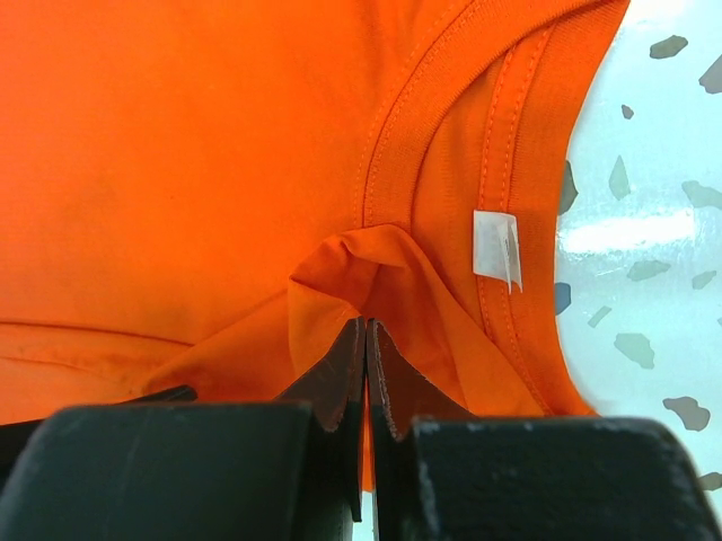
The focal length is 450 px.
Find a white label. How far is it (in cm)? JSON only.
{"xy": [494, 228], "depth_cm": 16.5}
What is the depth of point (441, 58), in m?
0.15
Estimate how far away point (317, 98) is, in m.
0.17
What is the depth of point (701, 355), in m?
0.17
